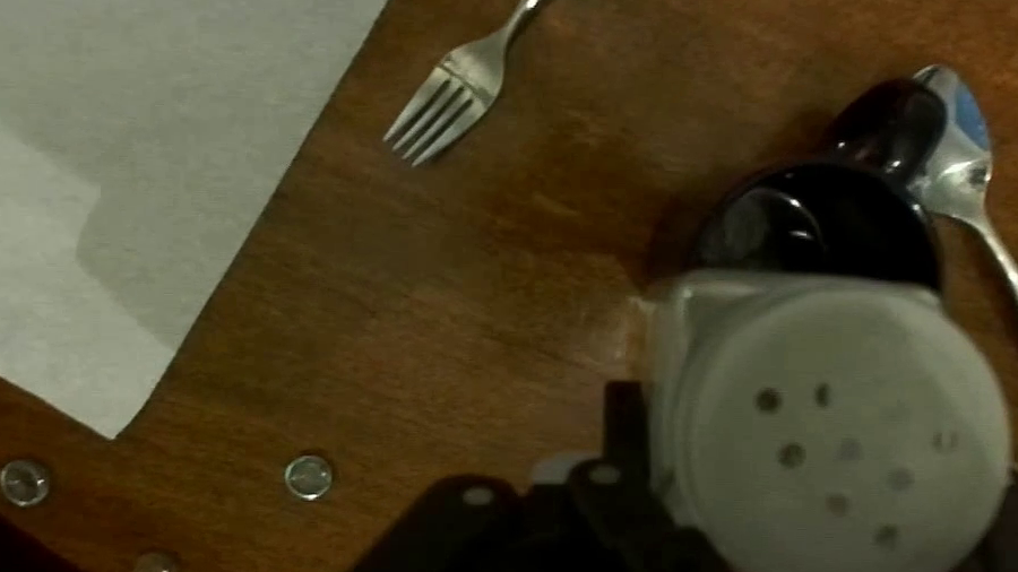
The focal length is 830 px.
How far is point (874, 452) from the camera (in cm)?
12.1
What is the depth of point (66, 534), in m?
0.343
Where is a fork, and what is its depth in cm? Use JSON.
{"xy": [450, 103], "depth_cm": 32.0}
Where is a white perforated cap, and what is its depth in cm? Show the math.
Location: (843, 431)
Opposite edges: (671, 459), (1009, 432)
Span in pixels = √((1009 - 671)² + (459 - 432)²) = 339 px
True span ≈ 4.9 cm
Depth = focal length × true span / span in pixels = 830 × 4.9 / 339 = 12.0 cm
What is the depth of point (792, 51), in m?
0.329
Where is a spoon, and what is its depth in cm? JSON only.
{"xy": [948, 188], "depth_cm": 33.0}
